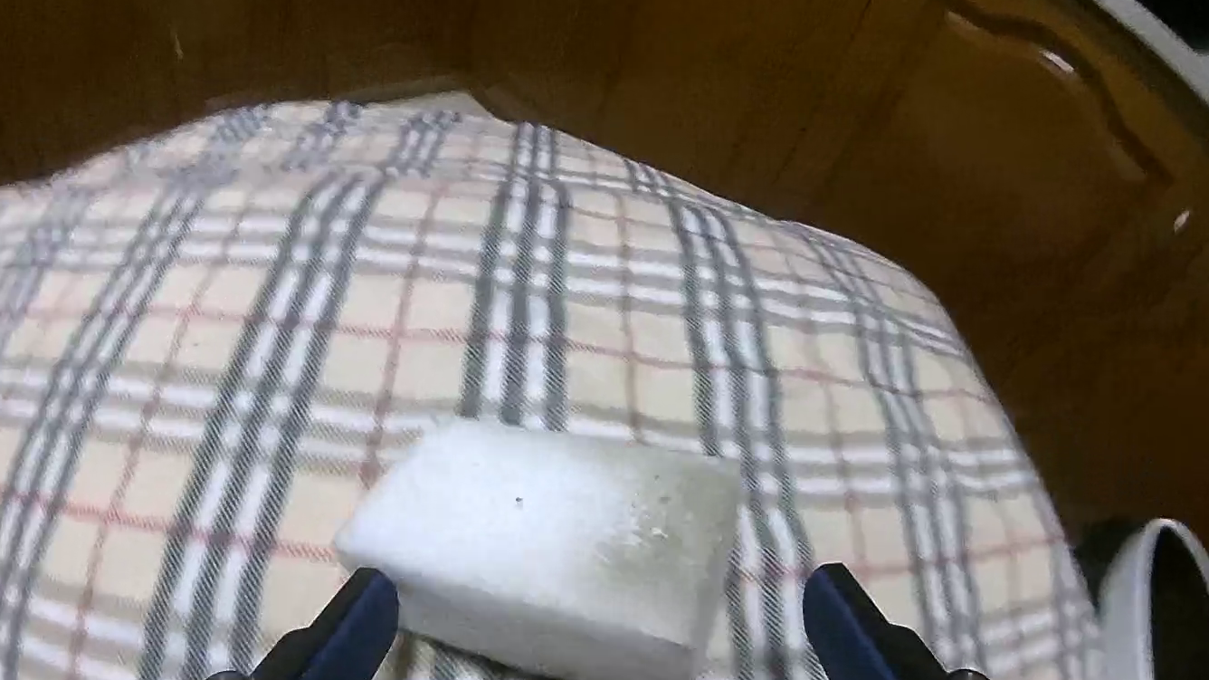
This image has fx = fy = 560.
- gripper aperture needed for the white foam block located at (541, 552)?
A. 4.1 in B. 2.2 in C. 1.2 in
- B
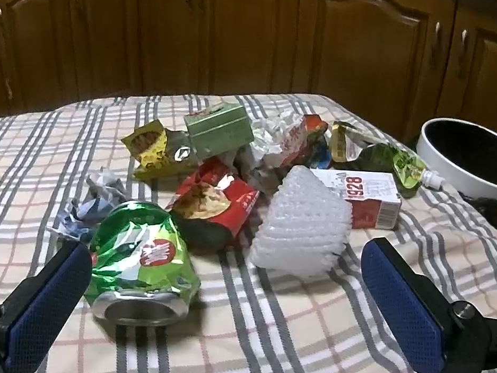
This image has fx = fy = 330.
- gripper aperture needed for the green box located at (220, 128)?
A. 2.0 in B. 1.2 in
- A
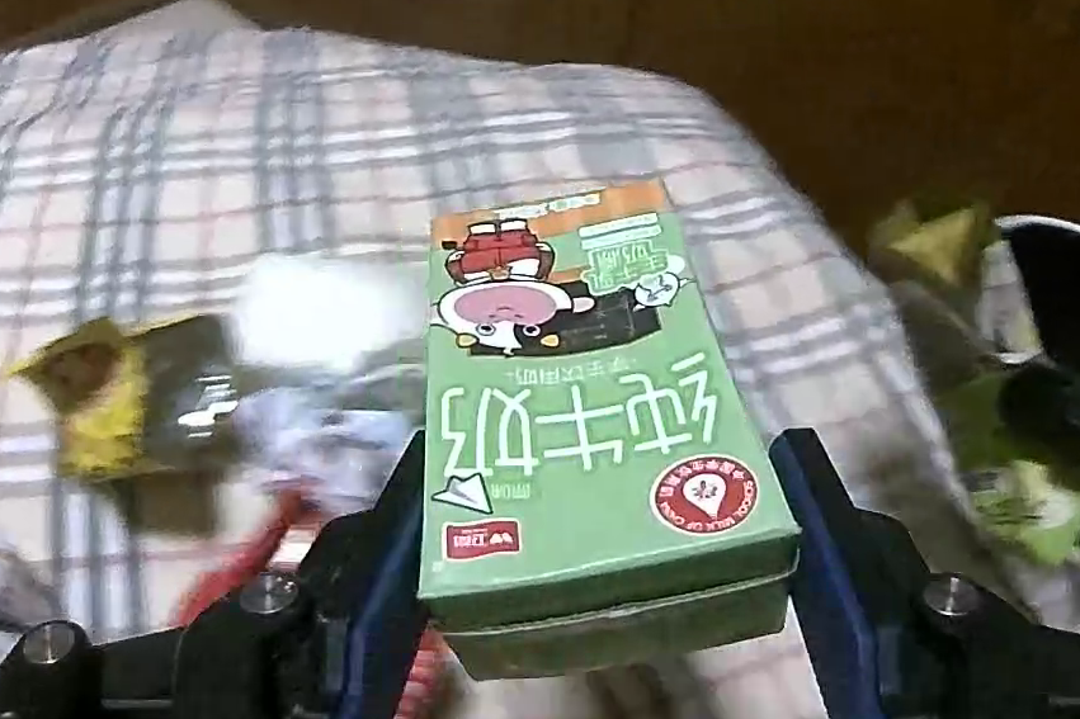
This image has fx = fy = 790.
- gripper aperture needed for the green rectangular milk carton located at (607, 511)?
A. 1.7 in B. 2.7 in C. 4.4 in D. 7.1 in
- A
